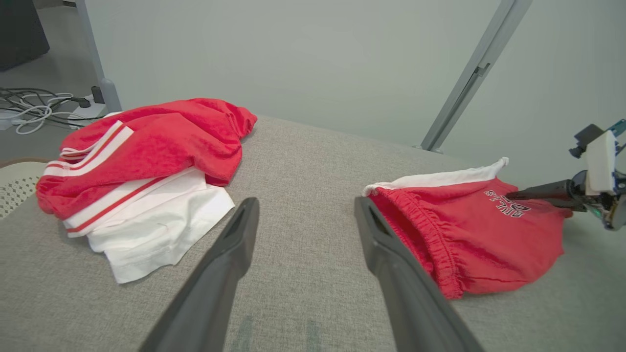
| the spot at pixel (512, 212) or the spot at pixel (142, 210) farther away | the spot at pixel (512, 212) |
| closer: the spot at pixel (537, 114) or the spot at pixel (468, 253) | the spot at pixel (468, 253) |
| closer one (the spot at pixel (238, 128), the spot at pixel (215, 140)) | the spot at pixel (215, 140) |
